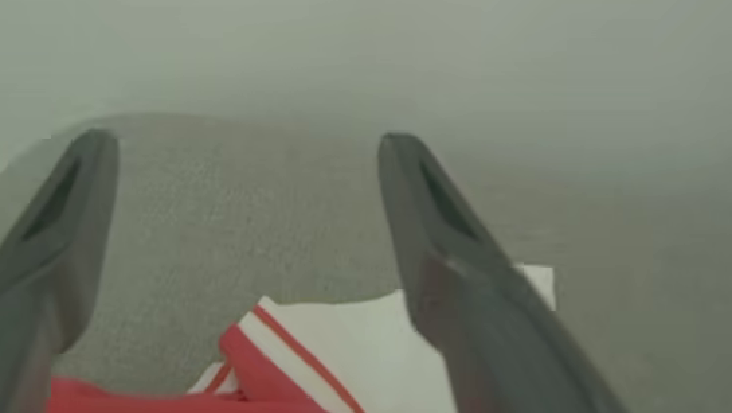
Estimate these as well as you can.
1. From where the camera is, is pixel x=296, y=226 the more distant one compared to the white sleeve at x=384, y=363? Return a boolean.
true
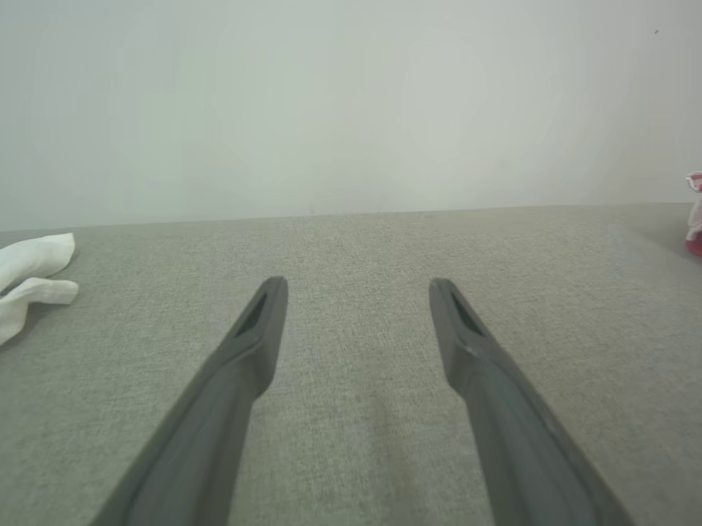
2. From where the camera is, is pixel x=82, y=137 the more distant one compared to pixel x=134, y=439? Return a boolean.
true
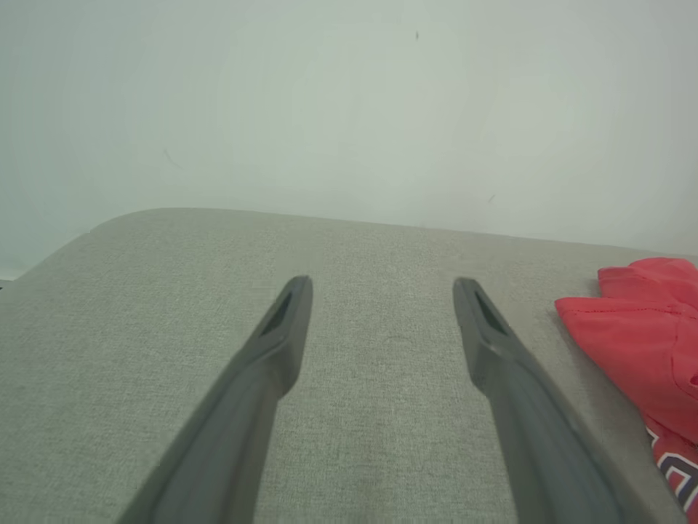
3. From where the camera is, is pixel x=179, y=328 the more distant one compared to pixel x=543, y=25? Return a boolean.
false
